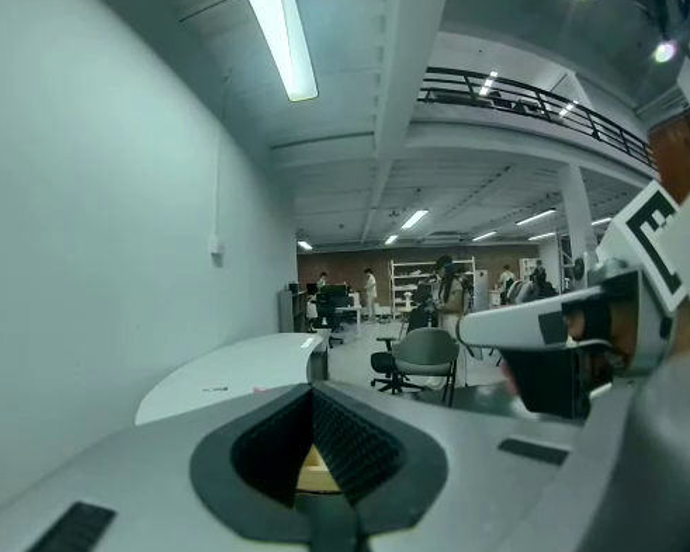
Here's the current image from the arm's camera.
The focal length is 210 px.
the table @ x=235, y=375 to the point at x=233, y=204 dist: 3.6 feet
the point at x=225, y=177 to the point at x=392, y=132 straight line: 4.8 feet
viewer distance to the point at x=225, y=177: 3.8 feet
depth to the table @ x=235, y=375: 2.3 feet
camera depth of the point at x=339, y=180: 10.0 feet
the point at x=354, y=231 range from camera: 16.8 feet
